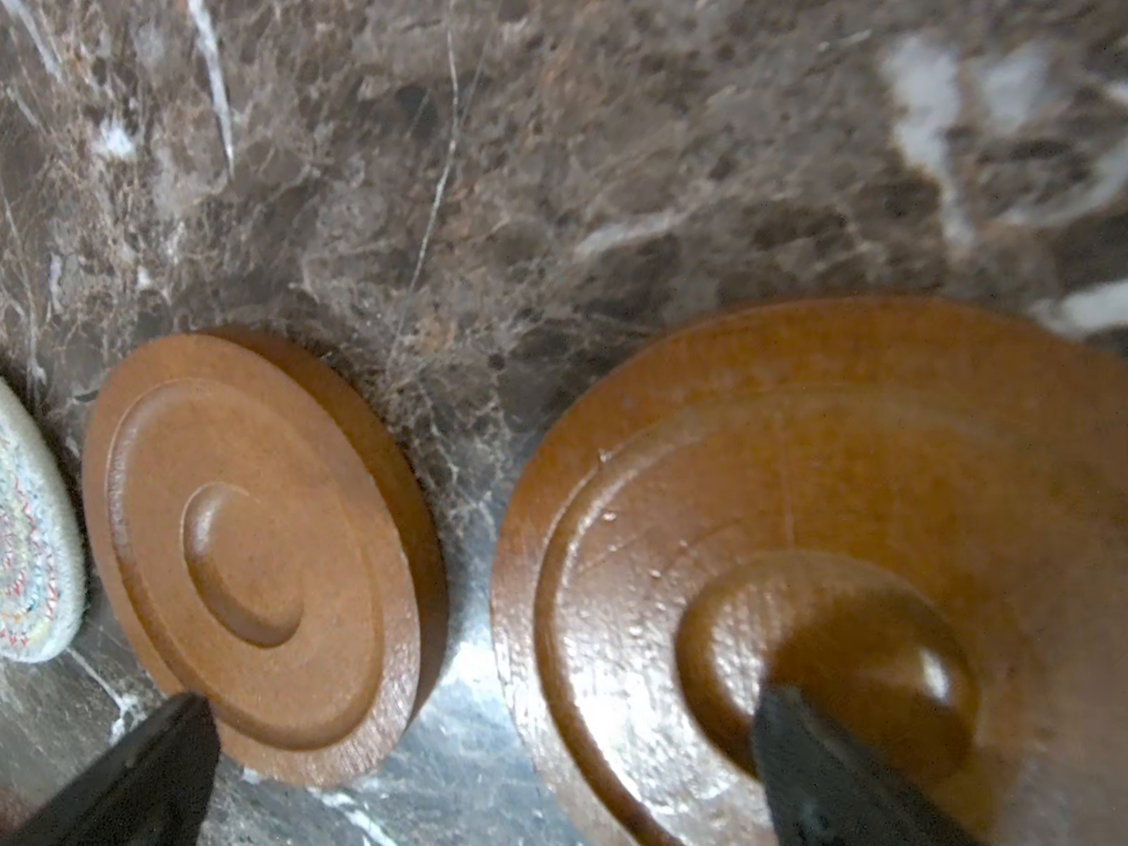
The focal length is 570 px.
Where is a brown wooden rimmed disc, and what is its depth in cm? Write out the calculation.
Location: (257, 518)
Endpoints: (186, 335), (351, 777)
Apparent size = sqrt((351 - 186)^2 + (777 - 335)^2) = 472 px
True size: about 10.3 cm
Depth = focal length * true size / apparent size = 570 * 10.3 / 472 = 12.4 cm
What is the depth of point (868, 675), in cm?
8.4
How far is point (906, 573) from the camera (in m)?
0.08
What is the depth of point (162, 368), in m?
0.13
